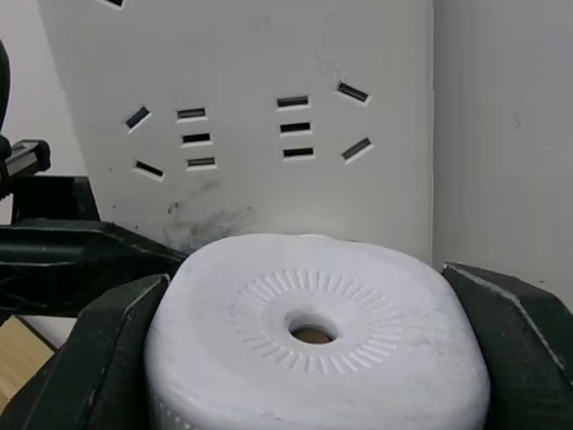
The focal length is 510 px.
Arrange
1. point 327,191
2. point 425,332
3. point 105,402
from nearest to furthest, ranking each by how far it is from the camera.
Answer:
point 105,402
point 425,332
point 327,191

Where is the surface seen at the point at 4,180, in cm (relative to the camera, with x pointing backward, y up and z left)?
(-15.3, 1.1, 8.8)

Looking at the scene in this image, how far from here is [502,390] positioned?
0.253 feet

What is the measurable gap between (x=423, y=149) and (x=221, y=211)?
1.87 inches

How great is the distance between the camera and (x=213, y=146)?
111mm

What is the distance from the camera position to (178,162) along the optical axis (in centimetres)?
11.4

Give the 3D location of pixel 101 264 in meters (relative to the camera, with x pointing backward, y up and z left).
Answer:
(-0.116, -0.012, 0.044)

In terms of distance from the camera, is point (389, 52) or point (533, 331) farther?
point (389, 52)

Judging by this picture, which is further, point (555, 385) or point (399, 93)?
point (399, 93)

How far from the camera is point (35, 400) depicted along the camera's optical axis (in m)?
0.06

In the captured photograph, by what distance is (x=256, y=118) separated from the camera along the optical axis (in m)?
0.11

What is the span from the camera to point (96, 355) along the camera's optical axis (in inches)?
2.63

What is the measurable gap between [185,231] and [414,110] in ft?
0.20

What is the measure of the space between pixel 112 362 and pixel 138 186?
0.06 m

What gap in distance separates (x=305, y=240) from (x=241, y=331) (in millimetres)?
29

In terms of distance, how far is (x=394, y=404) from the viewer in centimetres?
7.0

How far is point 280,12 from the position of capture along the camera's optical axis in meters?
0.10
